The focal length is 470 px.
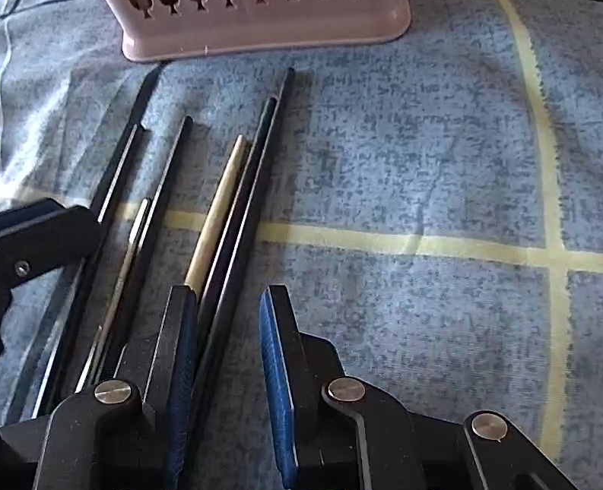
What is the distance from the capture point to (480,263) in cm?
14.0

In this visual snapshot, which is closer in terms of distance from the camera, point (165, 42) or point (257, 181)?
point (257, 181)

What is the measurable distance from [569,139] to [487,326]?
80 mm

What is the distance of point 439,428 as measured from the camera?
0.255 ft

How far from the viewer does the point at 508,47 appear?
17.9cm

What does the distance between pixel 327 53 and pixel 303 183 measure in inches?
2.70

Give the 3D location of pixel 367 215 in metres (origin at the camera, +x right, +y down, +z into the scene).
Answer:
(0.022, -0.010, 0.155)

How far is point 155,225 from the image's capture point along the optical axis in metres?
0.16

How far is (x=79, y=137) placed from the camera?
192 millimetres

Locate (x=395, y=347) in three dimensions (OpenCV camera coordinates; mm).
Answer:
(28, 30, 134)

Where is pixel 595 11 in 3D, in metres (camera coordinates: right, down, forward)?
(0.159, -0.111, 0.185)

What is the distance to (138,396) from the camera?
0.257ft

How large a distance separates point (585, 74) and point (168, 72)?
19.1 cm

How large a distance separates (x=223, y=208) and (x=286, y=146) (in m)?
0.03

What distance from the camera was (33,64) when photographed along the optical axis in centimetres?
22.4

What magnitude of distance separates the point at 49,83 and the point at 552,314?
0.25 meters

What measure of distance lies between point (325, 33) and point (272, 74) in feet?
0.11

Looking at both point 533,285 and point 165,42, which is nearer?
point 533,285

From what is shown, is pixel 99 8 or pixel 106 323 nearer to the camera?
pixel 106 323

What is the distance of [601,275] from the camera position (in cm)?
13.1

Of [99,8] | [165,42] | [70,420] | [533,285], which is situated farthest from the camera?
[99,8]

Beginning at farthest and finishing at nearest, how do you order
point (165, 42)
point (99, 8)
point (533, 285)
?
point (99, 8), point (165, 42), point (533, 285)

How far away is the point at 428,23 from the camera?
194 millimetres
